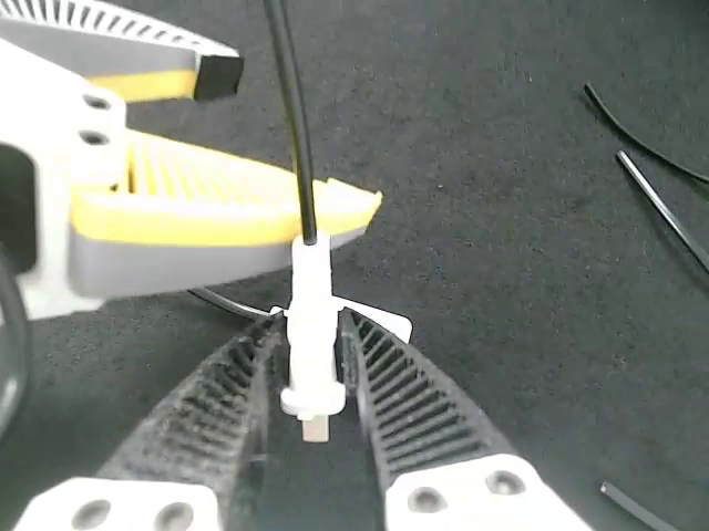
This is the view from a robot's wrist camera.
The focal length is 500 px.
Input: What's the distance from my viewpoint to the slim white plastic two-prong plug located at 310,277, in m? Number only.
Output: 0.106
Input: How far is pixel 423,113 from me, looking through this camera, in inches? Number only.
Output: 10.4
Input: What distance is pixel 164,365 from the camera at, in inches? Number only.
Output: 8.1
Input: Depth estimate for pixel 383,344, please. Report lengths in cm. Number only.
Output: 11.2
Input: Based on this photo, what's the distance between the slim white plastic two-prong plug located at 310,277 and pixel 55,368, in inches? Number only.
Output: 5.9
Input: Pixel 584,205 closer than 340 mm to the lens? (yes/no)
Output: yes
